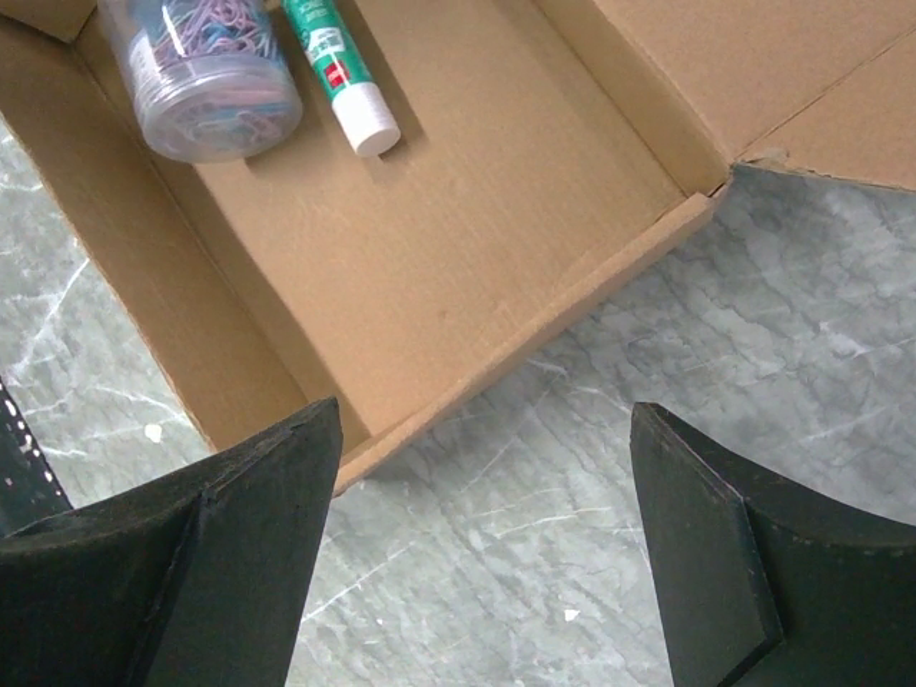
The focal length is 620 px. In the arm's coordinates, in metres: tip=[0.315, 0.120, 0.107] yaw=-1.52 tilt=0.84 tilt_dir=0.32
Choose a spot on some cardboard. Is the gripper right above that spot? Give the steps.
Cardboard: pixel (322, 272)
Where the gripper would land: (567, 371)
Gap right in the picture ≈ -0.106 m
Gap up in the picture ≈ 0.039 m
Picture right, in the arm's axes = (cos(yaw), sin(yaw)) = (cos(-1.52), sin(-1.52)) = (0.051, -0.999)
Picture up, in the arm's axes = (-sin(yaw), cos(yaw)) = (0.999, 0.051)
Move = gap right * picture right + gap up * picture up = -0.106 * (0.051, -0.999) + 0.039 * (0.999, 0.051) = (0.034, 0.108) m
New position = tip + move = (0.315, 0.120) + (0.034, 0.108) = (0.349, 0.228) m
Length of the move = sqrt(0.034^2 + 0.108^2) = 0.113 m
Lined up (within 0.02 m)? 0.113 >= 0.02, so no
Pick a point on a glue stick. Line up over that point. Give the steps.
Glue stick: pixel (357, 100)
Where the gripper would land: (567, 371)
Gap right in the picture ≈ -0.076 m
Gap up in the picture ≈ 0.103 m
Picture right, in the arm's axes = (cos(yaw), sin(yaw)) = (cos(-1.52), sin(-1.52)) = (0.051, -0.999)
Picture up, in the arm's axes = (-sin(yaw), cos(yaw)) = (0.999, 0.051)
Move = gap right * picture right + gap up * picture up = -0.076 * (0.051, -0.999) + 0.103 * (0.999, 0.051) = (0.099, 0.081) m
New position = tip + move = (0.315, 0.120) + (0.099, 0.081) = (0.414, 0.201) m
Length of the move = sqrt(0.099^2 + 0.081^2) = 0.128 m
Lined up already (within 0.02 m)? 0.128 >= 0.02, so no
